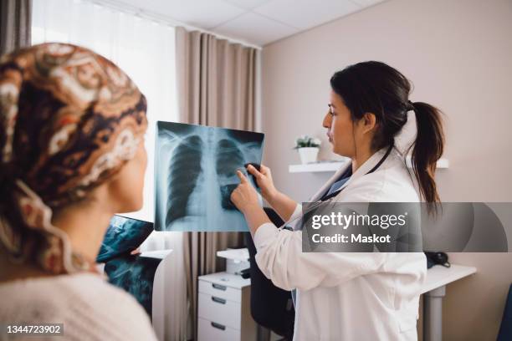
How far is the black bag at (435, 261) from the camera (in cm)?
212.9
